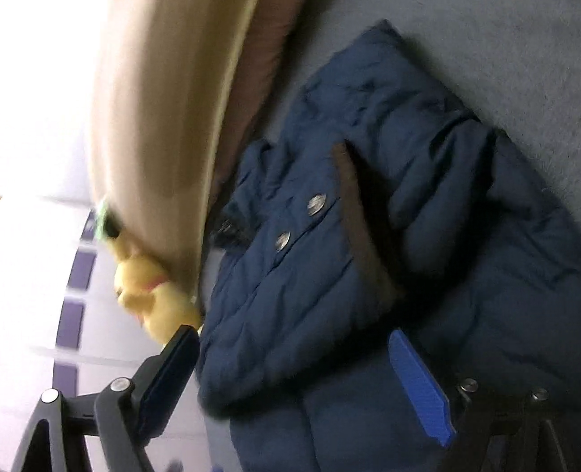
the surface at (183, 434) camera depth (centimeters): 109.0
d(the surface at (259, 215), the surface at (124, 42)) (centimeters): 48.9
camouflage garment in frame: No
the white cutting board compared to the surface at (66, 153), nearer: Not found
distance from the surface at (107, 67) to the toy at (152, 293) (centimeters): 59.0
